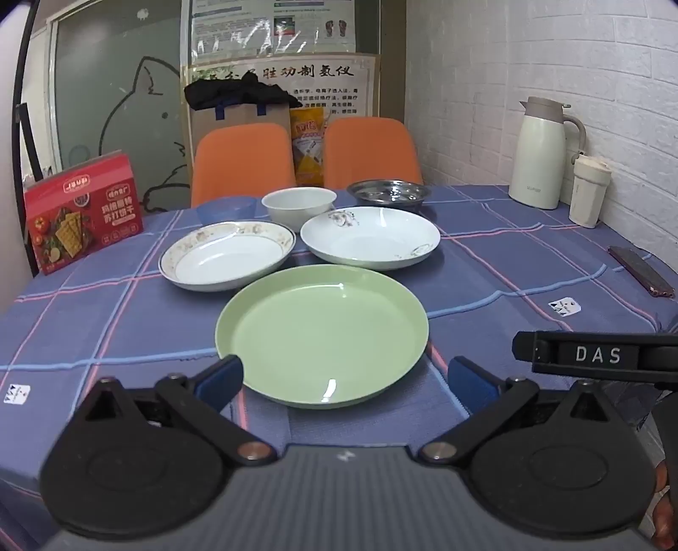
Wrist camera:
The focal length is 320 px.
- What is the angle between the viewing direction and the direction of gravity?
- Roughly 59 degrees
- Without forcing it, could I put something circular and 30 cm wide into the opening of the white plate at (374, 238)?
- No
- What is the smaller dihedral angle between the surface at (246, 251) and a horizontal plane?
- Roughly 7 degrees
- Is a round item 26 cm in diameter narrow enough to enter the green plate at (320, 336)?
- No
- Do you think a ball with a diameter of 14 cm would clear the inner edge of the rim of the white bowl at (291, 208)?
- No
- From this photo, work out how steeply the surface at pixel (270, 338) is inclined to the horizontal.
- Roughly 2 degrees
